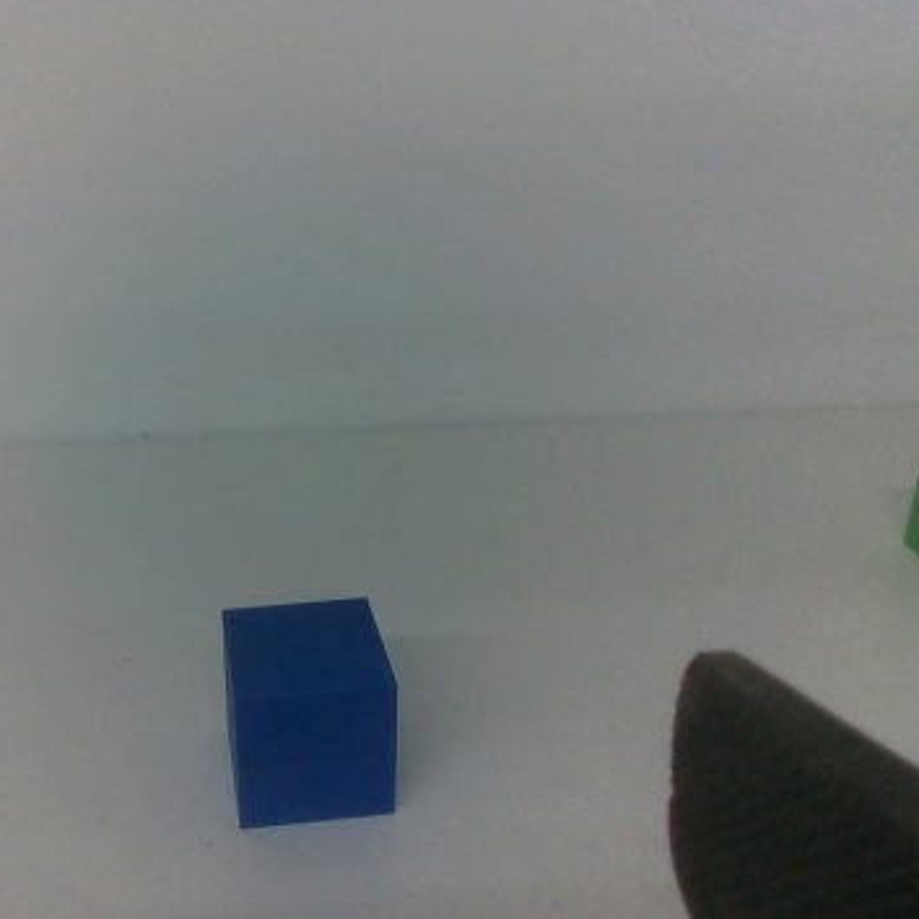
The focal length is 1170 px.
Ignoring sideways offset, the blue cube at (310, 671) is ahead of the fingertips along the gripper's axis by 0.210 m.
